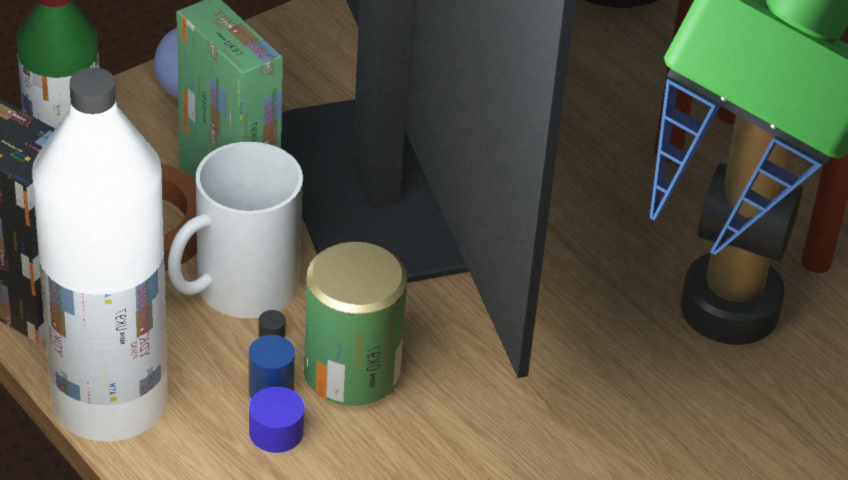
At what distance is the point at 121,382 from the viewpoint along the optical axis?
5.574ft

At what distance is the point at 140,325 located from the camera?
5.480 feet

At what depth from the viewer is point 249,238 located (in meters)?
1.78

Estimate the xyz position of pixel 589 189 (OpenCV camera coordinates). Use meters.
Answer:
(0.139, -0.042, 1.970)

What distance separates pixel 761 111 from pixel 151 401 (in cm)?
56.2

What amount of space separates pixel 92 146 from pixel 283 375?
0.27m

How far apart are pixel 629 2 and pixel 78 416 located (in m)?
0.70

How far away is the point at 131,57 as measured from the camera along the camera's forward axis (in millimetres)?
3372

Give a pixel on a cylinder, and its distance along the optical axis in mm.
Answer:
[270,364], 1746 mm

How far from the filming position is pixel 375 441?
1755mm

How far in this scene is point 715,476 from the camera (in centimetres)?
174.9

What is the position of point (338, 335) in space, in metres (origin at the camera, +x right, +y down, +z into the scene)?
(-0.063, 0.070, 1.721)

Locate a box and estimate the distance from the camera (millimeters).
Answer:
(224, 83), 1811 millimeters

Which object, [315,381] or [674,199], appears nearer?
[315,381]

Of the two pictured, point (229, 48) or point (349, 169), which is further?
point (349, 169)

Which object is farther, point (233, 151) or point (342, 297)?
point (233, 151)

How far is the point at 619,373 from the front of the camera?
1819mm

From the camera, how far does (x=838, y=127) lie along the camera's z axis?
4.540 ft

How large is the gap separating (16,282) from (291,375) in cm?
22.0
